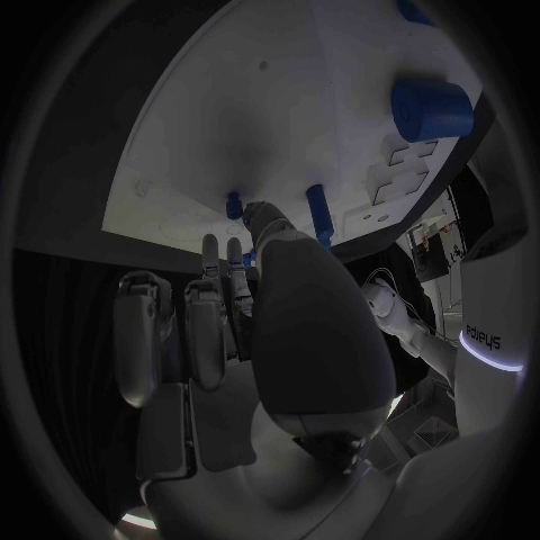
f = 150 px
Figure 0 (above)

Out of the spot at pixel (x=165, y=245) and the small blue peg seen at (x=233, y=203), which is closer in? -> the small blue peg seen at (x=233, y=203)
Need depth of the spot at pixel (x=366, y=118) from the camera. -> 3 in
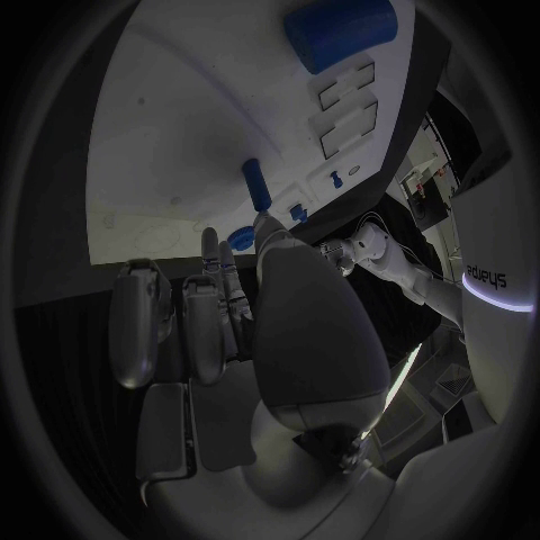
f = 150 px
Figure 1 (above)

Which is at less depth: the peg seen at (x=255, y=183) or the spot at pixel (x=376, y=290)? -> the peg seen at (x=255, y=183)
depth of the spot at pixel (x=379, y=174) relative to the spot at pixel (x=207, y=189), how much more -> 7 in
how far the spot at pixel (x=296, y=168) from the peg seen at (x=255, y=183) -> 3 in
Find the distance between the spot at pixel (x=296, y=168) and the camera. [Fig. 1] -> 7 in
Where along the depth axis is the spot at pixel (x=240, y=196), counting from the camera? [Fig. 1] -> 6 in
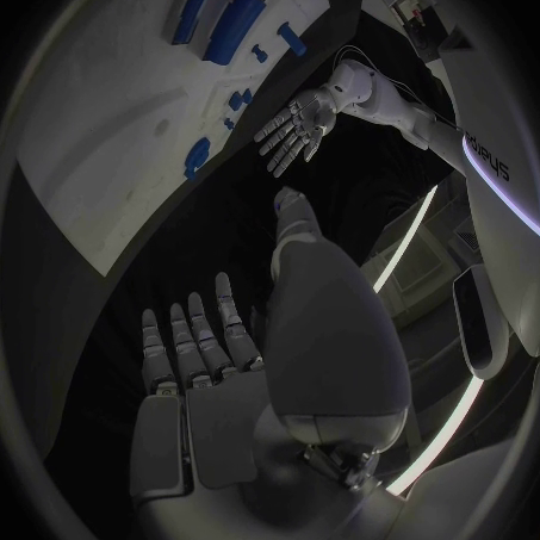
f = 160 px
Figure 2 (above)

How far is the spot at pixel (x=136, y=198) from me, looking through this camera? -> 8 in
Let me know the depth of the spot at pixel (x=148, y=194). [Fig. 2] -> 9 in
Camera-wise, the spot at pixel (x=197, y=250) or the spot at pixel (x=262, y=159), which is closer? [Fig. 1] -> the spot at pixel (x=262, y=159)
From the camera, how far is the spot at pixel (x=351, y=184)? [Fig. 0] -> 6 in
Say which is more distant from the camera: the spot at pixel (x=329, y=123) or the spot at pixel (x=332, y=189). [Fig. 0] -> the spot at pixel (x=332, y=189)
